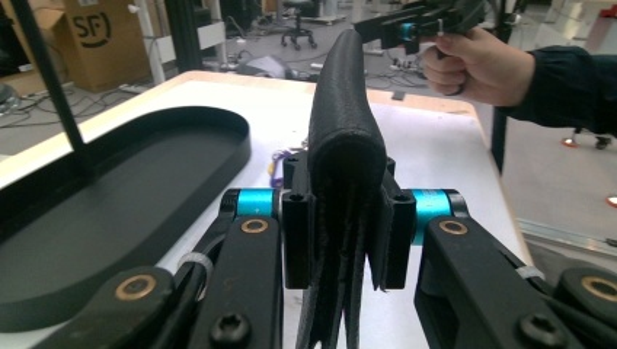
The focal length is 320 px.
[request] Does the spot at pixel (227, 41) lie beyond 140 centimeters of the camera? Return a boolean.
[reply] True
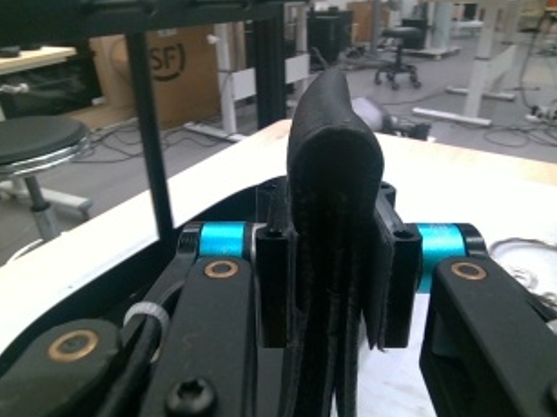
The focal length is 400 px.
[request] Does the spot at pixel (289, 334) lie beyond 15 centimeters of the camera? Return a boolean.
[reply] False
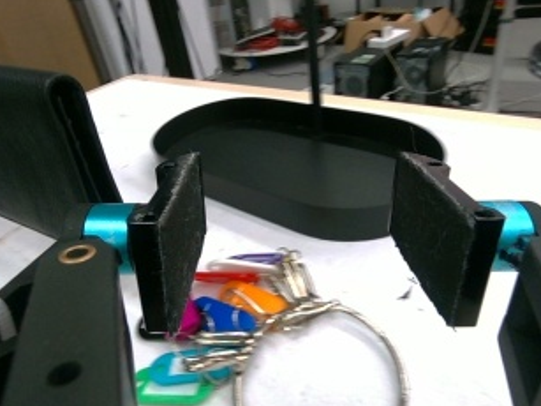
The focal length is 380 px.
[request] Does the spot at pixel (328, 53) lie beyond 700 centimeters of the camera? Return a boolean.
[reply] False
